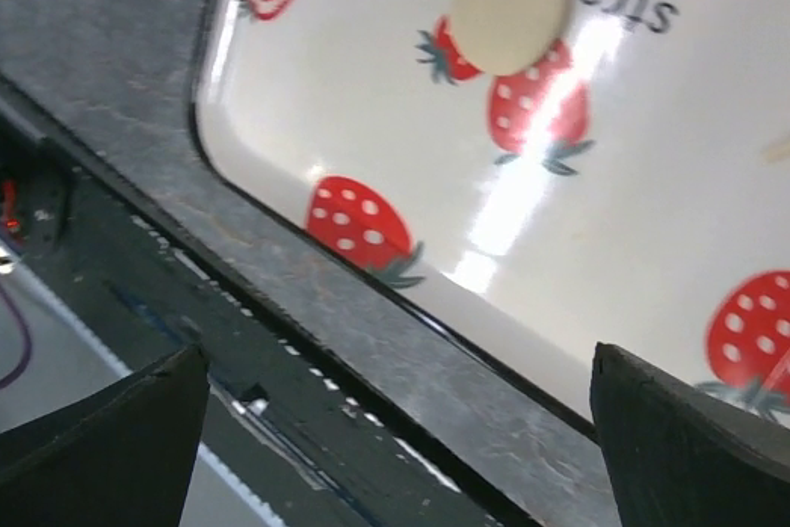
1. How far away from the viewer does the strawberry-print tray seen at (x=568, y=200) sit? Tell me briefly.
The strawberry-print tray sits 11.1 inches from the camera.
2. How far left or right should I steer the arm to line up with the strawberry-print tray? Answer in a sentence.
The off-center distance of the strawberry-print tray from the gripper centerline is 2.8 inches right.
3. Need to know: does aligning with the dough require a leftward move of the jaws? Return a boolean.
False
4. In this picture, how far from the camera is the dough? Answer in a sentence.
Along the camera's viewing axis, the dough is 10.8 inches out.
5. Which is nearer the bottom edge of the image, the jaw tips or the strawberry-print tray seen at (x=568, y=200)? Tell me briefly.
The jaw tips are closer to the bottom edge than the strawberry-print tray seen at (x=568, y=200).
